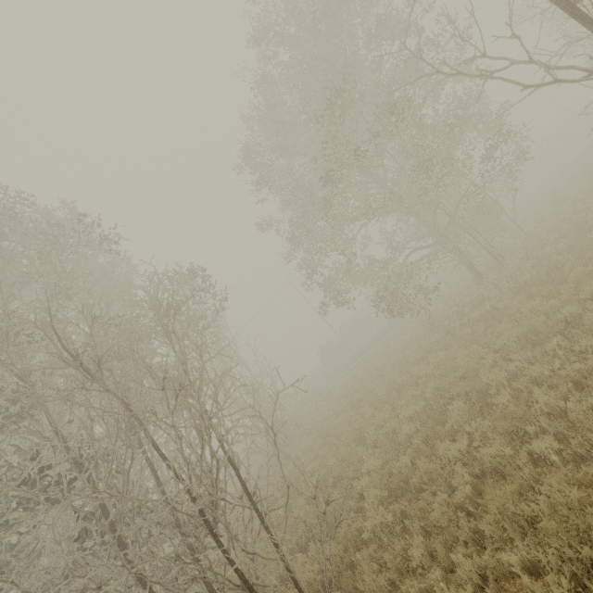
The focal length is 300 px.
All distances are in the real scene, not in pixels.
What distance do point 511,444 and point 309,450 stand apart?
1004 centimetres

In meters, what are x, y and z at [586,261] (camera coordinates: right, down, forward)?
(8.54, -1.02, 8.74)

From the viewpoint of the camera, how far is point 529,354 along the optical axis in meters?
6.96

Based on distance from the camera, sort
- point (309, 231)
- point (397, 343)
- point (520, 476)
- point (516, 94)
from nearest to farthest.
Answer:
1. point (520, 476)
2. point (309, 231)
3. point (397, 343)
4. point (516, 94)

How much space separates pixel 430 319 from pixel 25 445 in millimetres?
16184

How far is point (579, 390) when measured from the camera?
17.5 ft

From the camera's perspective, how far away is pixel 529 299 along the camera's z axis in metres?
9.28

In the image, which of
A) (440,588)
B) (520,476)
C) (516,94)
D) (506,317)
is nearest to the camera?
(440,588)

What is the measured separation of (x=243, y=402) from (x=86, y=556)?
10404 millimetres

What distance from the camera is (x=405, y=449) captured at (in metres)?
7.85

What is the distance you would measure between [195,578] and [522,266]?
13.8m

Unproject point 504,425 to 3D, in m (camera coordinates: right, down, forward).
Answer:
(3.87, 2.40, 5.51)

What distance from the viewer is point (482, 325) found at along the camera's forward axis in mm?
10586

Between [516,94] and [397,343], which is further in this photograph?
[516,94]

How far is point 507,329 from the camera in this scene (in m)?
8.73

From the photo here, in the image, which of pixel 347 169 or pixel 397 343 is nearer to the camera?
pixel 347 169

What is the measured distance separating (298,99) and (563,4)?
1096 centimetres

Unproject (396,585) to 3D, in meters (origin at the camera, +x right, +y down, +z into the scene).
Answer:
(1.65, 4.78, 4.91)

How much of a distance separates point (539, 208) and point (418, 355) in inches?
642

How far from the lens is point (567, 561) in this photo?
123 inches

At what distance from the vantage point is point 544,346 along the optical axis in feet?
24.3

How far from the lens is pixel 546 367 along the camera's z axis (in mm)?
5887

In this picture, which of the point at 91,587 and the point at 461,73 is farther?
the point at 461,73
